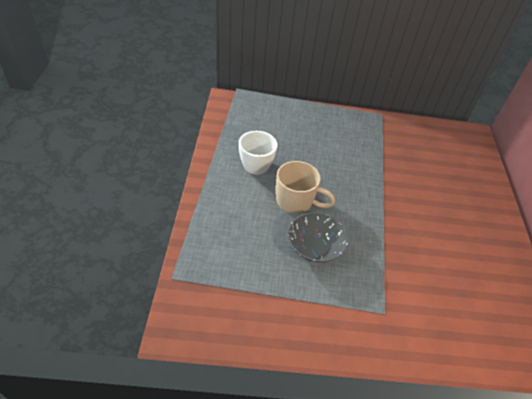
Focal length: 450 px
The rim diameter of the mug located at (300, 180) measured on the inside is 8cm.
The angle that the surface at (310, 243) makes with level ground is 0 deg.
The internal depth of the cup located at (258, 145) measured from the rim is 6cm.
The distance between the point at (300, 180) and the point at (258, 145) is 13cm.
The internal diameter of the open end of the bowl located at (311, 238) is 11cm.
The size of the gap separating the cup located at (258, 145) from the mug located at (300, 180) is 4cm.
